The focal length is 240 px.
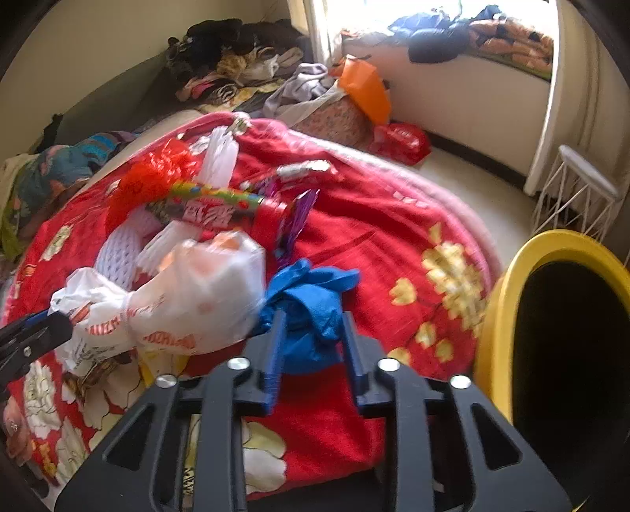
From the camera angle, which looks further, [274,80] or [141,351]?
[274,80]

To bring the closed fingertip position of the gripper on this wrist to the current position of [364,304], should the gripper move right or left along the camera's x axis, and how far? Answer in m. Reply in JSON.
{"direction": "right", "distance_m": 0.030}

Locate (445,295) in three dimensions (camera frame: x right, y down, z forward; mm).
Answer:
(91, 26, 149)

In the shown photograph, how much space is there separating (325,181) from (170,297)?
18.5cm

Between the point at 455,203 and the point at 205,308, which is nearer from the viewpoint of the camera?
the point at 205,308

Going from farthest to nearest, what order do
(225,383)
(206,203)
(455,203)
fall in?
(455,203)
(206,203)
(225,383)

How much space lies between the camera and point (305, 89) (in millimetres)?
1123

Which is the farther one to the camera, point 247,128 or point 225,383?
point 247,128

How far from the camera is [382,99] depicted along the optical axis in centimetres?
116.5

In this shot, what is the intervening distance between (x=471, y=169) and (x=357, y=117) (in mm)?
731

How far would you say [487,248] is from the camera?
20.2 centimetres

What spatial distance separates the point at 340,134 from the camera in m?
1.277

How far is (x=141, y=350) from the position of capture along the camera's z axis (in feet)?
0.394

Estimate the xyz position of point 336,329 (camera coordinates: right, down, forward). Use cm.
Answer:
(1.1, 3.5, 11.4)

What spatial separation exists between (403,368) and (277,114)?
58.77 inches

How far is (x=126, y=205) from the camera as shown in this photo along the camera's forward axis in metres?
0.193

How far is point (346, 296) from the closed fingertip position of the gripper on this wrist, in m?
0.034

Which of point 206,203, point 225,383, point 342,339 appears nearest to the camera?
point 225,383

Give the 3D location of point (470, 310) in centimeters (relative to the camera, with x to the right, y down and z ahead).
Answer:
(11.7, 3.9, 15.1)

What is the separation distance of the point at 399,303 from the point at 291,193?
0.145 m

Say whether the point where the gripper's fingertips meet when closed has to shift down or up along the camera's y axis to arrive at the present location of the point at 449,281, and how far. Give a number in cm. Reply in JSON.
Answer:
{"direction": "up", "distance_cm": 2.0}

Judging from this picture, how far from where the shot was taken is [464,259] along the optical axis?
169 millimetres

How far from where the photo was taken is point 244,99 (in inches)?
52.26

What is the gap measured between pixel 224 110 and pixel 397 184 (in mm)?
1553

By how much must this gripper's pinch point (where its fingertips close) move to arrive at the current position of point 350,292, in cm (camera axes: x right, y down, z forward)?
(2.3, -1.4, 2.6)

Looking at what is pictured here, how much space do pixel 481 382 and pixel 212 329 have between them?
14.4cm

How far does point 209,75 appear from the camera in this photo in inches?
45.07
